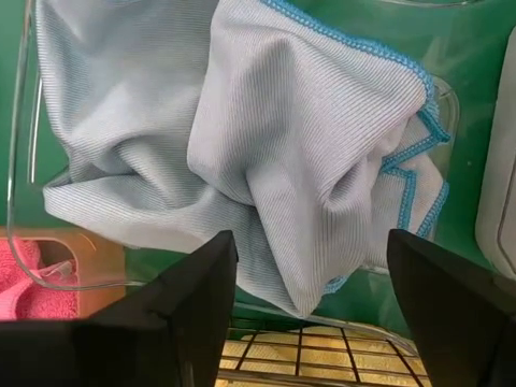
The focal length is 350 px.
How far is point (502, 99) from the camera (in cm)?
22.8
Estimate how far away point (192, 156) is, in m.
0.16
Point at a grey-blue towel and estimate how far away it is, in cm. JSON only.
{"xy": [246, 161], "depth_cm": 16.1}
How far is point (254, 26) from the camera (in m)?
0.14
